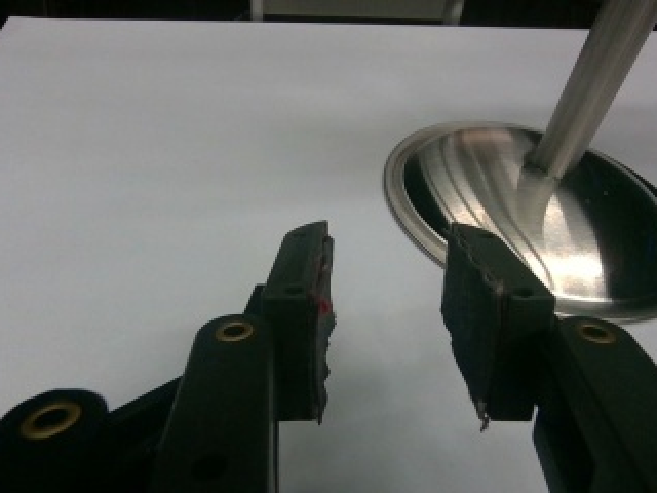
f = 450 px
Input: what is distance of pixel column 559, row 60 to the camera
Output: 0.362 m
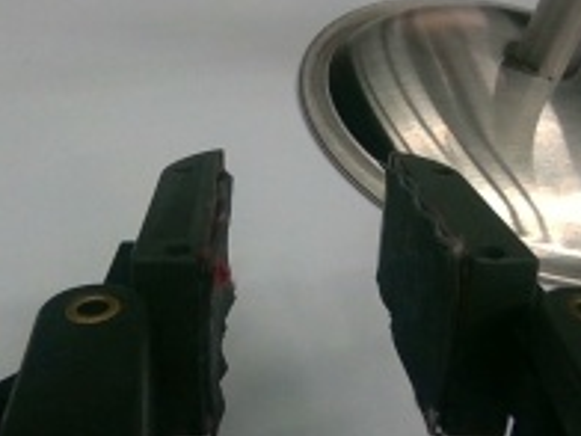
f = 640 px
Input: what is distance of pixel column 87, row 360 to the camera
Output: 0.063 m
